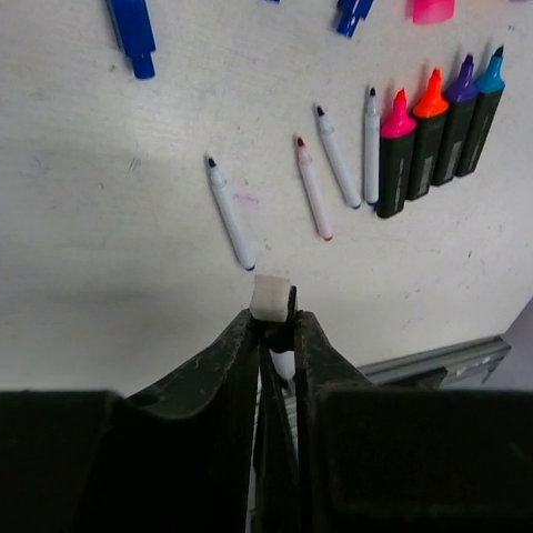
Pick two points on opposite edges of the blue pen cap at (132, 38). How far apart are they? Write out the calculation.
Real size ≈ 1.4 cm
Opposite edges: (118, 42), (152, 33)
Size in the image = √((152 - 118)² + (42 - 33)²) = 35 px
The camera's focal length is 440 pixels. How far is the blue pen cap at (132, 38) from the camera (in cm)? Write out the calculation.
Distance from the camera = focal length × real size / size in the image = 440 × 1.4 / 35 = 17.6 cm
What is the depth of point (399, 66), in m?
0.266
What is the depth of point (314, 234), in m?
0.320
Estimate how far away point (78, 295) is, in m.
0.243
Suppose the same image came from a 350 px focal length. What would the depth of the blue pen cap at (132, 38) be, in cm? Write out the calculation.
Distance from the camera = focal length × real size / size in the image = 350 × 1.4 / 35 = 14.0 cm
